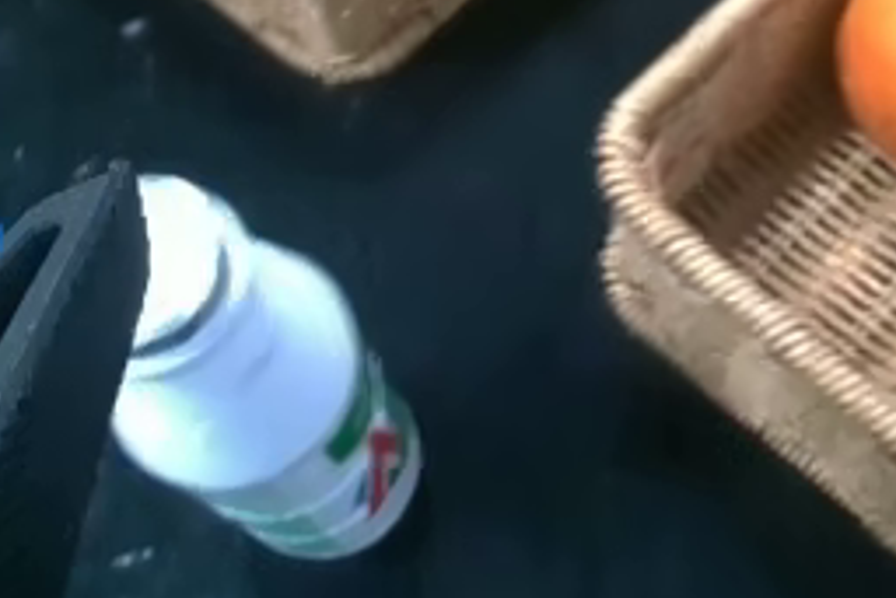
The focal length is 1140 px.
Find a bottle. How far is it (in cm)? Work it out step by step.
Location: (264, 407)
Edges: (175, 489), (323, 272)
Apparent span = sqrt((323 - 175)^2 + (489 - 272)^2) = 263 px
Real span: about 5.0 cm
Depth = focal length * real span / apparent span = 1140 * 5.0 / 263 = 21.7 cm
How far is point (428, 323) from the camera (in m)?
0.33
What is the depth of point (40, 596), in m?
0.10
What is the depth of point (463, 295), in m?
0.33
